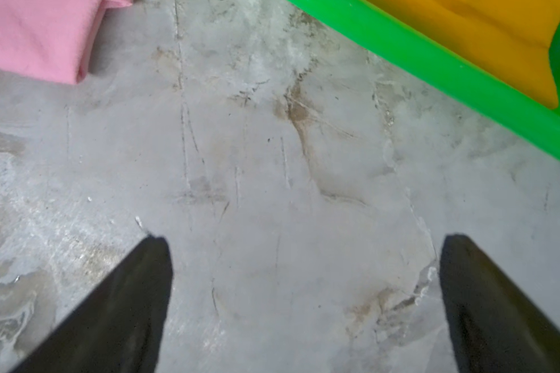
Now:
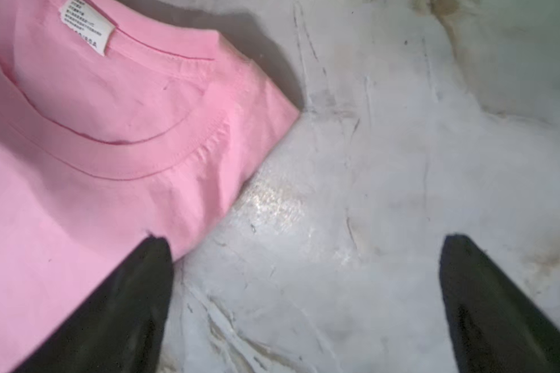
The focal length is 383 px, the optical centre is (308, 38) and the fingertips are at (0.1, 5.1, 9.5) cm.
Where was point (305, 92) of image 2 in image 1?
[185, 179]
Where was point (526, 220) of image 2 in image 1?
[348, 278]
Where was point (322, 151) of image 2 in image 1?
[196, 230]
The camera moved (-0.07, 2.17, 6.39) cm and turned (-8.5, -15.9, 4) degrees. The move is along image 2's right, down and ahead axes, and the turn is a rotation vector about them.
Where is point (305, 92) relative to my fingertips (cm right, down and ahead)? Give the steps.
Same point in image 1: (185, 179)
Lens distortion: small, but non-square pixels can throw off triangulation
Depth by eye ≈ 20.4 cm
Right of the camera ≈ -0.1 cm
Down from the camera ≈ 2.7 cm
From the fingertips = (right, down, depth) - fingertips = (-0.1, 2.7, 20.4) - (0.1, 5.1, 9.5) = (-0.2, -2.4, 10.9) cm
If I closed now, would that point be between the fingertips? no
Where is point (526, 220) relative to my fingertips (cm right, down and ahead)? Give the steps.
Same point in image 1: (348, 278)
Lens distortion: small
With the camera's turn undone = (348, 278) rotated by (8.5, 15.9, -4) degrees = (469, 212)
Parallax in x = 469 - 526 = -57 px
Pixels from centre = 469 - 308 = 161 px
Depth = (focal length × move right - pixels from centre × move ahead) / parallax = (383 × (-0.07) - 161 × 6.39) / (-57) = (-26.81 - 1028.79) / (-57) = -1055.6 / (-57) = 18.5 cm
Right of the camera ≈ 10.5 cm
Down from the camera ≈ 8.3 cm
From the fingertips = (right, down, depth) - fingertips = (10.5, 8.3, 18.5) - (0.1, 5.1, 9.5) = (10.4, 3.2, 9.0) cm
If I closed now, would that point be between the fingertips? no
